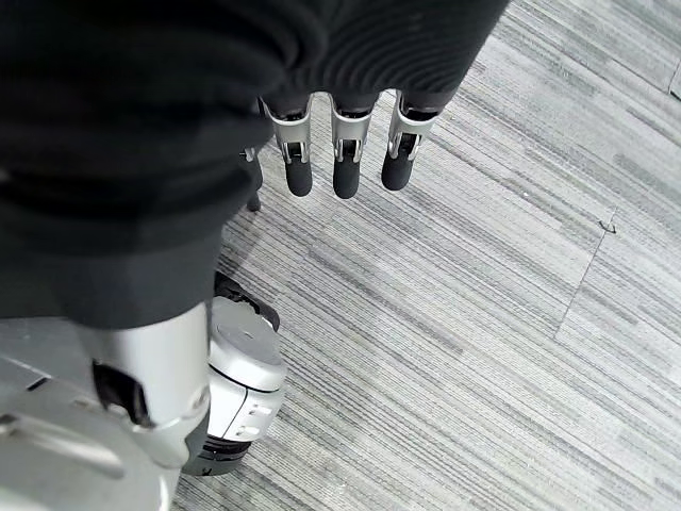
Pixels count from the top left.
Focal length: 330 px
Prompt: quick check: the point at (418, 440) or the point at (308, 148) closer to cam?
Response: The point at (308, 148) is closest.

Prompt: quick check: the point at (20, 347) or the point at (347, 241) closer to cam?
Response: The point at (20, 347) is closest.

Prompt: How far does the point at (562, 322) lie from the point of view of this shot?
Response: Depth: 60.8 cm.

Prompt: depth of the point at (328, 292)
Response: That's 59.7 cm.

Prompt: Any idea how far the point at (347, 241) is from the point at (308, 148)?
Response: Just about 44.1 cm.

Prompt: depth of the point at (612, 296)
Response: The camera is 62.2 cm from the point at (612, 296).

